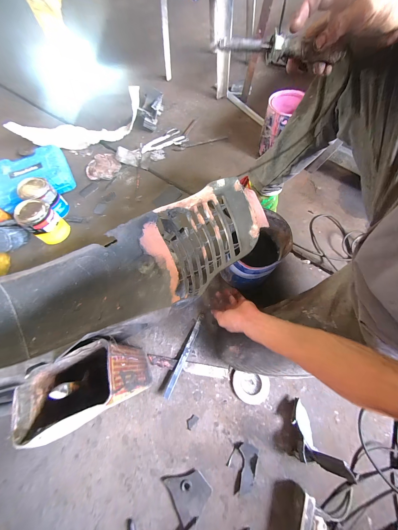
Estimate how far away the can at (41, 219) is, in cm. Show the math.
Opposite edges: (18, 204), (67, 238)
Real size ≈ 20.4 cm
Apparent size = √((67 - 18)² + (238 - 204)²) = 60 px
Focal length ≈ 200 px
Distance from the camera = focal length × real size / apparent size = 200 × 20.4 / 60 = 68.0 cm
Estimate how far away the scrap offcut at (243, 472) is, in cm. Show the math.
Opposite edges: (245, 442), (236, 493)
Real size ≈ 12.3 cm
Apparent size = √((245 - 236)² + (493 - 442)²) = 52 px
Distance from the camera = focal length × real size / apparent size = 200 × 12.3 / 52 = 47.3 cm
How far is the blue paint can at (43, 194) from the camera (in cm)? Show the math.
Opposite edges: (17, 185), (69, 207)
Real size ≈ 20.7 cm
Apparent size = √((69 - 17)² + (207 - 185)²) = 56 px
Distance from the camera = focal length × real size / apparent size = 200 × 20.7 / 56 = 73.9 cm
